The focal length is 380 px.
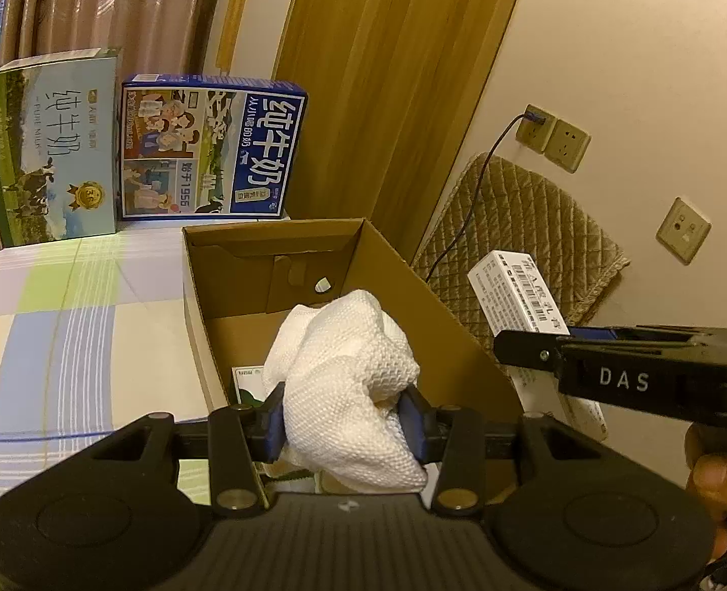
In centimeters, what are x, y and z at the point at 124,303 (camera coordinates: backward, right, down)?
(-39.7, -29.1, 0.9)

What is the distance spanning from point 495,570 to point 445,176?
3.175 feet

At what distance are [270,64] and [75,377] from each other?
0.579 metres

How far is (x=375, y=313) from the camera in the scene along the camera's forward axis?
0.141m

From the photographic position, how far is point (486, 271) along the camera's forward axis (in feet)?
0.718

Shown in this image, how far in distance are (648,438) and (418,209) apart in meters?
0.774

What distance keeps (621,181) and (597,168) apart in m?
0.056

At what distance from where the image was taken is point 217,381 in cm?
22.2

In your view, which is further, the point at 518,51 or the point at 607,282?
the point at 518,51

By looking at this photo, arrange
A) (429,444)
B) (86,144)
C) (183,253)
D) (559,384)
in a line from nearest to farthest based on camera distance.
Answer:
(429,444) → (559,384) → (183,253) → (86,144)

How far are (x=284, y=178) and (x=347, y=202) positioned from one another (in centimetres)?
25.4

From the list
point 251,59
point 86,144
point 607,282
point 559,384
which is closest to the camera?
point 559,384

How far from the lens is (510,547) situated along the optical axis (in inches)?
1.81

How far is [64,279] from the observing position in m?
0.387

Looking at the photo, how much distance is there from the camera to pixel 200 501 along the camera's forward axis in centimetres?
26.6

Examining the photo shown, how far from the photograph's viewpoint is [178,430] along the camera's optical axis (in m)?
0.087

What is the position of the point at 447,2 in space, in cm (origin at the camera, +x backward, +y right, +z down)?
(-58.7, 17.7, -59.5)

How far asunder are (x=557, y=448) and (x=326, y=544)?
0.062 m

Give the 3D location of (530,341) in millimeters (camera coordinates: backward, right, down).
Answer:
(-177, 84, 23)

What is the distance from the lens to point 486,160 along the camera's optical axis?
75.3cm

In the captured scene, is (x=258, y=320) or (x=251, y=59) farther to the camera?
(x=251, y=59)

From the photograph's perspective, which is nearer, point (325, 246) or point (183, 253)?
point (183, 253)

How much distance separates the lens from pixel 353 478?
11.3cm
